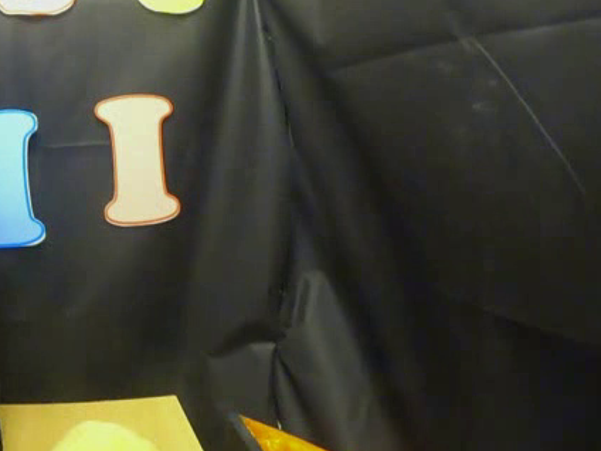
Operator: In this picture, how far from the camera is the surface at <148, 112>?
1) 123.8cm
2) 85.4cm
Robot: 2
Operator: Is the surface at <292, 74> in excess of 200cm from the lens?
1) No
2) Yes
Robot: 1
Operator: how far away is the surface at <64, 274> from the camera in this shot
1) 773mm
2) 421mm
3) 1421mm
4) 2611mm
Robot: 1
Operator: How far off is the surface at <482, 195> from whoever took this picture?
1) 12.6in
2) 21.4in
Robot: 2
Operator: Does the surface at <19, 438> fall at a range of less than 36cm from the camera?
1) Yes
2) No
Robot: 2
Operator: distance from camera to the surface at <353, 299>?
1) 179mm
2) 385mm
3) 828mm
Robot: 3
